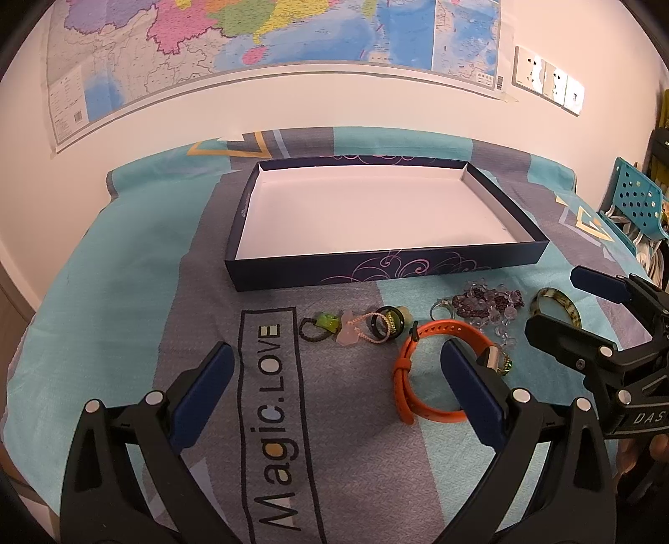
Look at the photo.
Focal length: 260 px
**Question:** What is the distance between the camera and point (282,379)? Use a full sentence.
**Answer:** The estimated depth of point (282,379) from the camera is 141mm.

**Question:** Can you tell how far point (353,341) is from the camera? Use a full sentence.
**Answer:** Point (353,341) appears at a camera distance of 159mm.

**Question:** What depth does the camera see point (506,239) at? Use a full sentence.
**Answer:** The photo places point (506,239) at a depth of 241mm.

**Question:** Let me know the depth of point (174,340). Use a full sentence.
**Answer:** The distance from the camera to point (174,340) is 153mm.

**Question:** please estimate depth for point (239,298)
Use a full sentence.
**Answer:** From the viewpoint of this photo, point (239,298) is 182mm away.

**Question:** What's the z-distance of point (224,326) from the camera? Use a full sentence.
**Answer:** Along the camera's viewing axis, point (224,326) is 164mm out.

